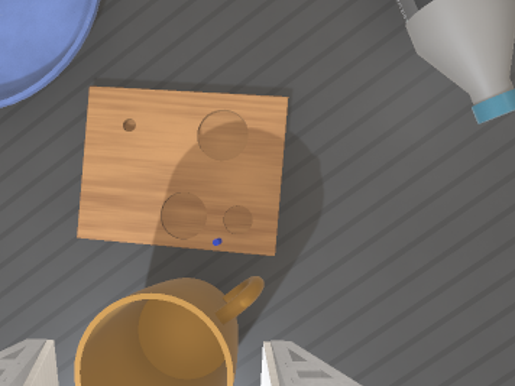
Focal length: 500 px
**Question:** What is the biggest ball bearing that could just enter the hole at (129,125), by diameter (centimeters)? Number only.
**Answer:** 1.1

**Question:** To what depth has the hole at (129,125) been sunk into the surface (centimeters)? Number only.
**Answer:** 0.6

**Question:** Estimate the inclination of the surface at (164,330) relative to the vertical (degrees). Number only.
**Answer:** 90

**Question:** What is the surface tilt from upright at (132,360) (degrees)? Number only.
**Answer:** 4

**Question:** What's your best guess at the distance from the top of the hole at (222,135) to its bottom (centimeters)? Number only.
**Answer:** 0.7

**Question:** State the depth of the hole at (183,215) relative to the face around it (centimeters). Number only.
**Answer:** 0.5

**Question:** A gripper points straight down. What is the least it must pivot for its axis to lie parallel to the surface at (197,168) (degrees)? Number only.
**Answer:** 90

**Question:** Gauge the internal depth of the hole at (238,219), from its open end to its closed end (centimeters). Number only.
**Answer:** 0.5

